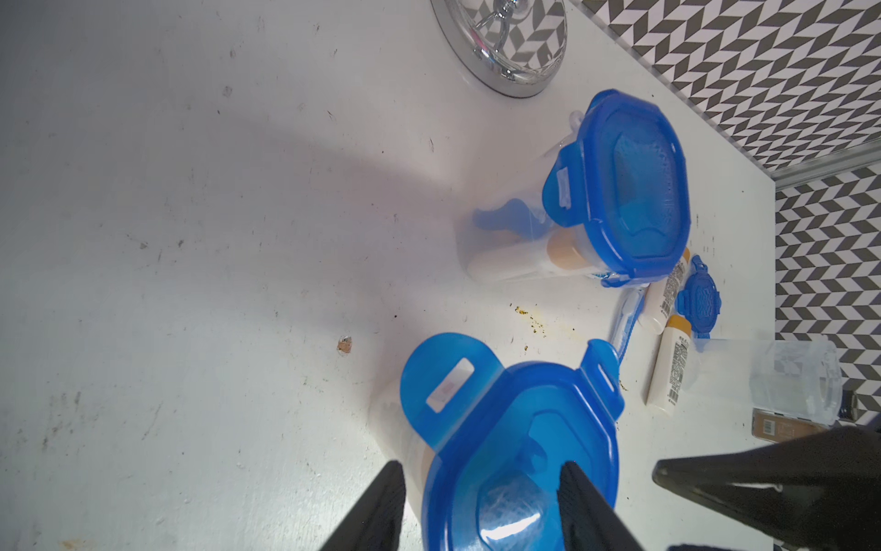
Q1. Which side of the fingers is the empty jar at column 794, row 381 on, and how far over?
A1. 13.2 inches to the right

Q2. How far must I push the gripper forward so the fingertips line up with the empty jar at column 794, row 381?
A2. ~7.3 inches

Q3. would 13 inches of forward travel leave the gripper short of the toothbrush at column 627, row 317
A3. no

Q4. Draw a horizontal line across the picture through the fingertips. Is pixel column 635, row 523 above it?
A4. no

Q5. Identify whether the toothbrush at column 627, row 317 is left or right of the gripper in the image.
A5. right

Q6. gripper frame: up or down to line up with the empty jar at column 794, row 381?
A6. down

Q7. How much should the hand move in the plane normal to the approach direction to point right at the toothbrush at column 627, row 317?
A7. 7.4 inches to the right and 3.8 inches down

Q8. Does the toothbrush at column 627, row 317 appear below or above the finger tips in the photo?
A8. above

